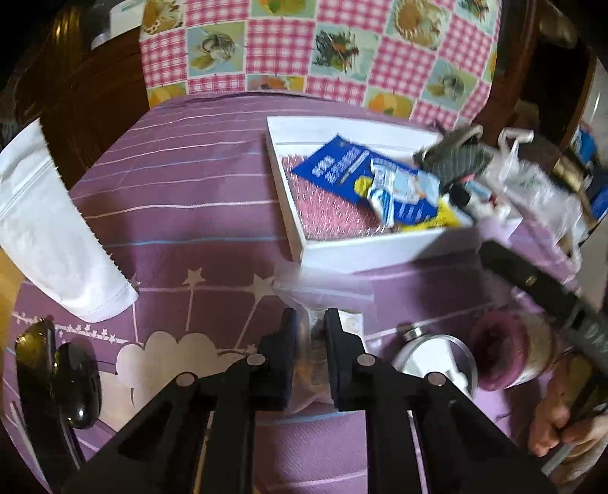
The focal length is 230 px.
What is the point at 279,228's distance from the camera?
0.186m

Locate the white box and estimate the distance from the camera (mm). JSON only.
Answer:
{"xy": [379, 255], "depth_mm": 157}

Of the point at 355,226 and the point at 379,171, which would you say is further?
the point at 379,171

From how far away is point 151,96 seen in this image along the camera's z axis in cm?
33.7

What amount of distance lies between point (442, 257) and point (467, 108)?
1.603ft

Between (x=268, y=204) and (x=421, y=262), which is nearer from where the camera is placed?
(x=421, y=262)

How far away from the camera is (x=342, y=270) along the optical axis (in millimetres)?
161

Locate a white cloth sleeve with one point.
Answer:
(49, 228)

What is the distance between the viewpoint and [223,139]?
0.896 ft

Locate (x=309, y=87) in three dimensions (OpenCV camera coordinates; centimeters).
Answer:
(0.0, -34.3, 38.9)

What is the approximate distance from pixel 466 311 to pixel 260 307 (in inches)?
6.42

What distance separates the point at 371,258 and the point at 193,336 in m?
0.129

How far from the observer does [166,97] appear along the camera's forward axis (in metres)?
0.349

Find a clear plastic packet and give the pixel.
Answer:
(322, 296)

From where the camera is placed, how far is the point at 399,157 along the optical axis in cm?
29.1

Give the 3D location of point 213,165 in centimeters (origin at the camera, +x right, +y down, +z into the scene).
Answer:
(-10.9, -10.2, 23.4)

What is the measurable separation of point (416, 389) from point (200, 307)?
13.2 cm

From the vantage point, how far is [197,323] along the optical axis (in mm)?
132

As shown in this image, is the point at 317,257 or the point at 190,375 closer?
the point at 190,375

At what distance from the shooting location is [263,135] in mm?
285
